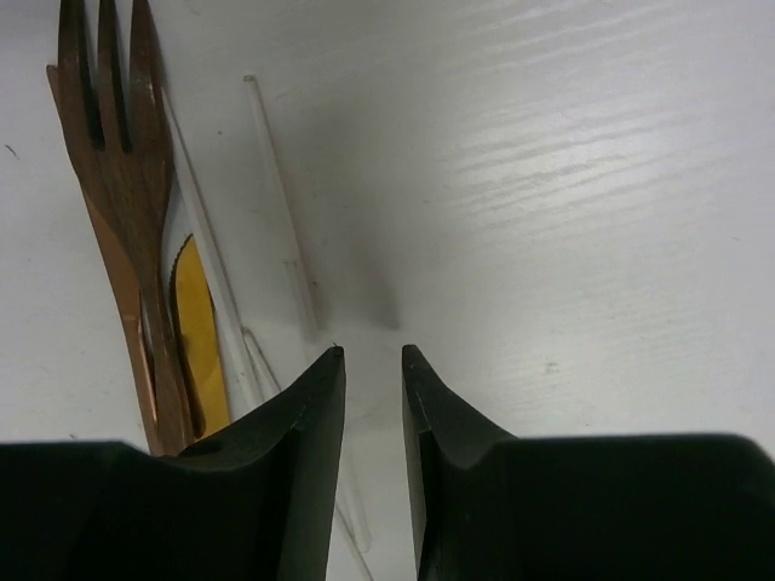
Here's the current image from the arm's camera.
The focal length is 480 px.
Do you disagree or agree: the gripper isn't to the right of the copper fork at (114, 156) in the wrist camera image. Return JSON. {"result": "disagree"}
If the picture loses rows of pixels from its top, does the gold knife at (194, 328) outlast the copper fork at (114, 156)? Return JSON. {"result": "yes"}
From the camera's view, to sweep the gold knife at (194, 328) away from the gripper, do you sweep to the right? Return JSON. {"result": "no"}
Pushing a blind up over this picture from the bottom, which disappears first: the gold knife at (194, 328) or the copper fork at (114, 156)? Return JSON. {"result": "the gold knife"}
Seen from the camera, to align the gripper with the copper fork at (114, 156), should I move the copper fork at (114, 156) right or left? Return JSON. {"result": "right"}
